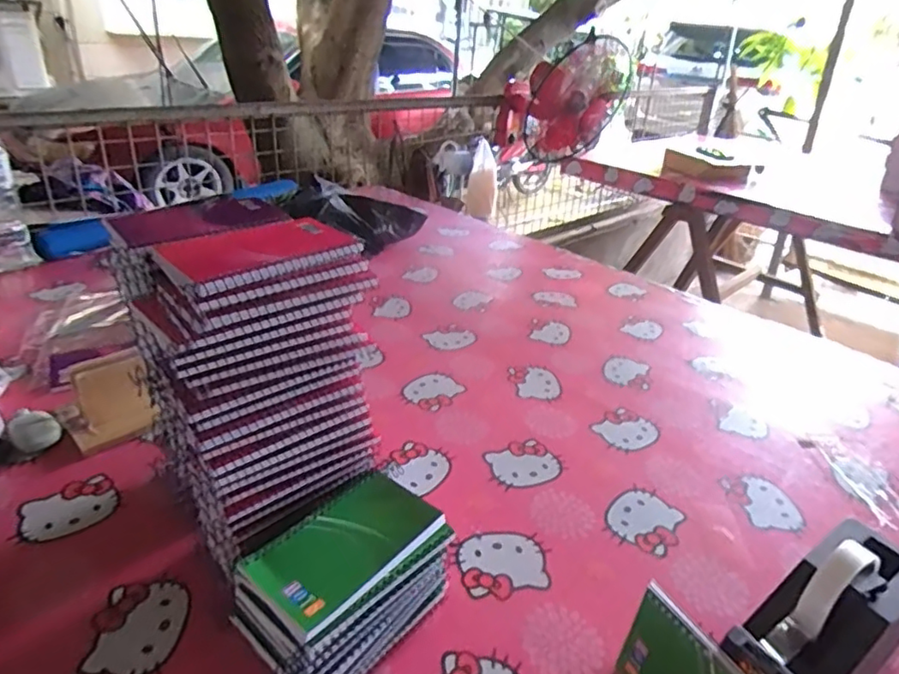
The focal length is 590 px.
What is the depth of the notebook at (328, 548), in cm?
44.1
